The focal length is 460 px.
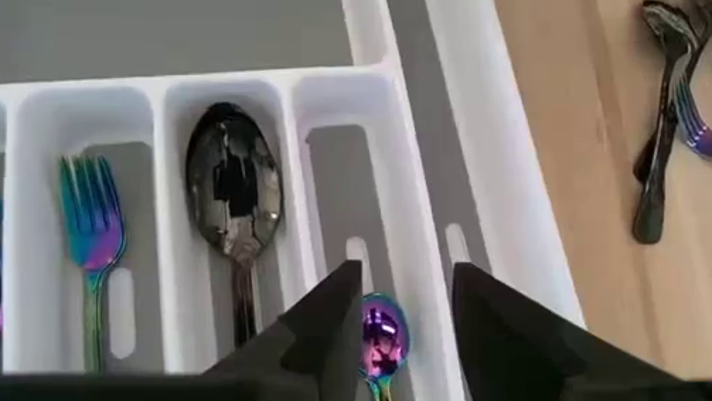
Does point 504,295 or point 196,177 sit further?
point 196,177

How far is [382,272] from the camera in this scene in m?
0.244

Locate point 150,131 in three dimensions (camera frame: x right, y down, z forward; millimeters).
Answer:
(-107, -36, 243)

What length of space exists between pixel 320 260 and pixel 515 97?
0.132 metres

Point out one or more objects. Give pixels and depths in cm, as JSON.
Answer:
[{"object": "small purple spoon", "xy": [381, 340], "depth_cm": 21.3}, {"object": "dark spoon", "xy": [235, 193], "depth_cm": 22.0}]

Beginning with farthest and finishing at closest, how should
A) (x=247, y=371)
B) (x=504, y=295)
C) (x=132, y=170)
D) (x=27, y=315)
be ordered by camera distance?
1. (x=132, y=170)
2. (x=27, y=315)
3. (x=504, y=295)
4. (x=247, y=371)

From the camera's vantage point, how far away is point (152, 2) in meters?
0.271

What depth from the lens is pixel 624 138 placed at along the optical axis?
304 mm

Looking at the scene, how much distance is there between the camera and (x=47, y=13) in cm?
25.9

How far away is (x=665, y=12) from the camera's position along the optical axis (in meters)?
0.335

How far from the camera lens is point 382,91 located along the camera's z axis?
24.3 centimetres

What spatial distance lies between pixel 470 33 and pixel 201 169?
170mm

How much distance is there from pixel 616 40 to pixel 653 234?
0.471 ft

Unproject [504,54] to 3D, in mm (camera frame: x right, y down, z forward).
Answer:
(80, -78, 245)

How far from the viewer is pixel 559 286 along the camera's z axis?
0.213m

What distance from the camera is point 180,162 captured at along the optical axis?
0.227 m

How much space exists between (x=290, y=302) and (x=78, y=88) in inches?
5.50

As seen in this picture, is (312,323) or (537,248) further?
(537,248)
